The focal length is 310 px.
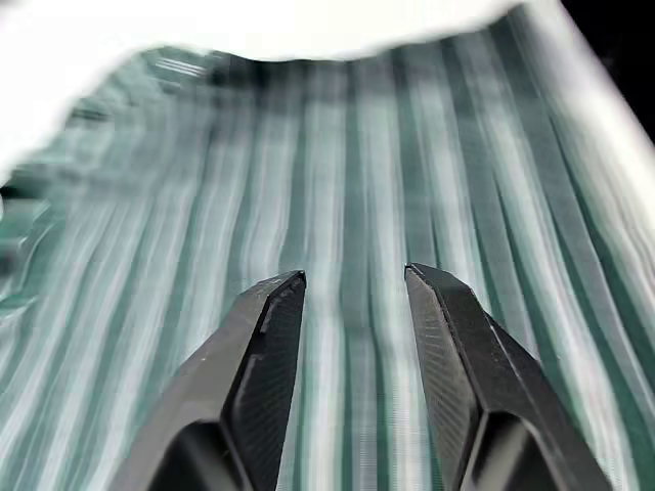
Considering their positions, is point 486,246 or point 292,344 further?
point 486,246

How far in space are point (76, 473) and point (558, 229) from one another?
357 millimetres

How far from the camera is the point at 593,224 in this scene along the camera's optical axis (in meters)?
0.20

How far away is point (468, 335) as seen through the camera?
0.206ft

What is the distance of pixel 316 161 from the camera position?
277mm

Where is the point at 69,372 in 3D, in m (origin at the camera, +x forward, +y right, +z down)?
(0.237, -0.208, 0.085)

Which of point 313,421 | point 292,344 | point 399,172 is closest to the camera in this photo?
point 292,344

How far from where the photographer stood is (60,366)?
24.0 cm

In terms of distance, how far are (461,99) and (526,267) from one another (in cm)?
16.1

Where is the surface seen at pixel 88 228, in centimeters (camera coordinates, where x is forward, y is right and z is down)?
(29.4, -23.8, -3.2)

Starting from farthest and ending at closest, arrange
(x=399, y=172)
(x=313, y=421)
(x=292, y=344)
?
(x=399, y=172) > (x=313, y=421) > (x=292, y=344)

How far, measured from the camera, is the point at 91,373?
0.764 ft

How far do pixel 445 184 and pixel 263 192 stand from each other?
0.15 metres

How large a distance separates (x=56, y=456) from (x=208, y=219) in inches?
7.90

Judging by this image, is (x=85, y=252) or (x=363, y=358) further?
(x=85, y=252)

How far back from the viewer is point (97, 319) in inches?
9.91

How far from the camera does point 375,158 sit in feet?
0.87

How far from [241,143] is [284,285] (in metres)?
0.27

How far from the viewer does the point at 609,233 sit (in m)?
0.19

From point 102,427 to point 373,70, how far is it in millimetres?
376

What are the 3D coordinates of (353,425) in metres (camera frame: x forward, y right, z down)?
(0.177, 0.008, 0.093)

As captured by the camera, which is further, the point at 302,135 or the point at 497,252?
the point at 302,135

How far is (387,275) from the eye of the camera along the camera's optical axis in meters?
0.22
